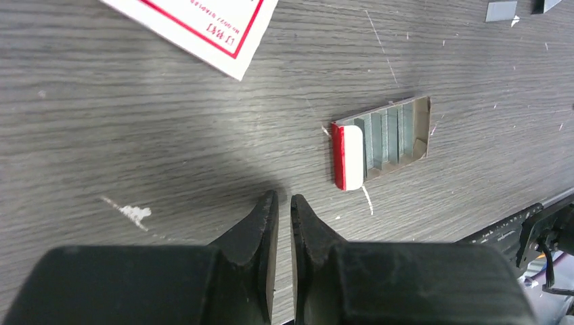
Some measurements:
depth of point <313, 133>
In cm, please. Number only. 15.3
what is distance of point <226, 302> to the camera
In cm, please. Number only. 4.5
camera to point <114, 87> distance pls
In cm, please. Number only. 10.2
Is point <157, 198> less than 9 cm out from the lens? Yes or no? No
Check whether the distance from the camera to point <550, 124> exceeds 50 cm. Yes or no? No
